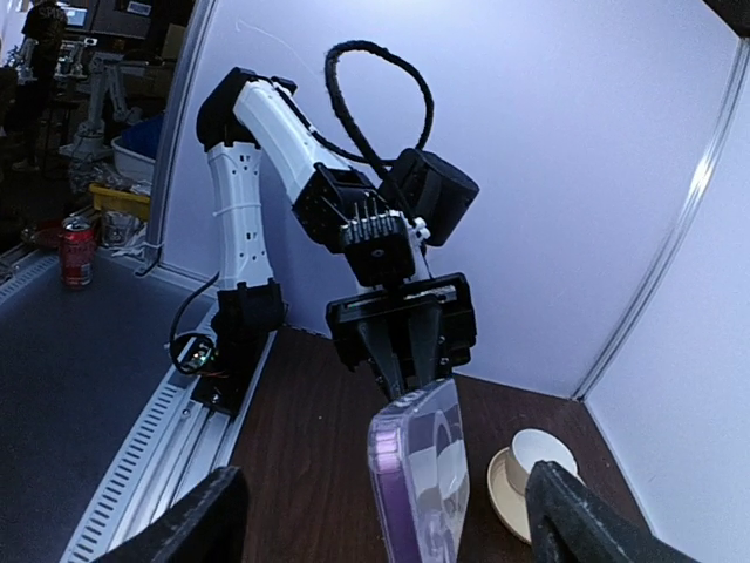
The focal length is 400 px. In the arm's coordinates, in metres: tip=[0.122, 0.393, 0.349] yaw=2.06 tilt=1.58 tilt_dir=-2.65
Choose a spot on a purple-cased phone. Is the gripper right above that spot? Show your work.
Purple-cased phone: pixel (417, 452)
Spot straight below the gripper: (387, 491)
Gap right in the picture ~ 0.008 m
Gap up in the picture ~ 0.013 m
Picture right, in the arm's axes = (cos(yaw), sin(yaw)) = (cos(2.06), sin(2.06)) = (-0.470, 0.883)
Picture up, in the arm's axes = (-sin(yaw), cos(yaw)) = (-0.883, -0.470)
Move = gap right * picture right + gap up * picture up = 0.008 * (-0.470, 0.883) + 0.013 * (-0.883, -0.470) = (-0.015, 0.001) m
Goal = tip + move = (0.122, 0.393) + (-0.015, 0.001) = (0.107, 0.394) m
Length of the move = sqrt((-0.015)**2 + 0.001**2) = 0.015 m
Lined up (within 0.02 m)? 0.015 < 0.02, so yes
